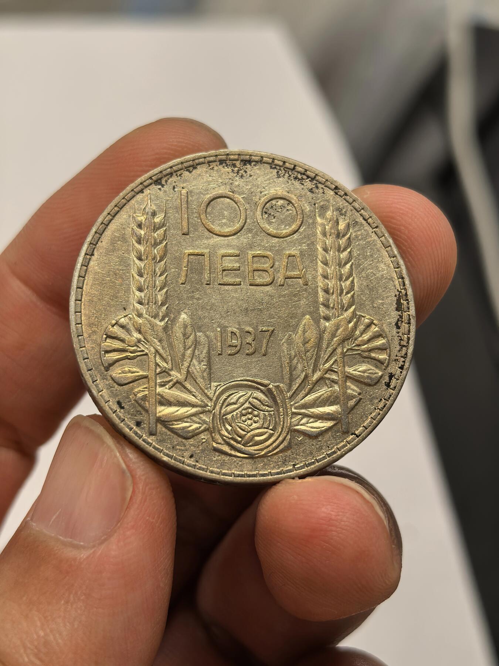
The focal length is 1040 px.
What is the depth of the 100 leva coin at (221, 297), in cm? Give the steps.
Edge pixels: (69, 316), (414, 316)
Actual size ≈ 3.4 cm
Size in pixels = 414 - 69 = 345 px
Depth = focal length * actual size / size in pixels = 1040 * 3.4 / 345 = 10.2 cm
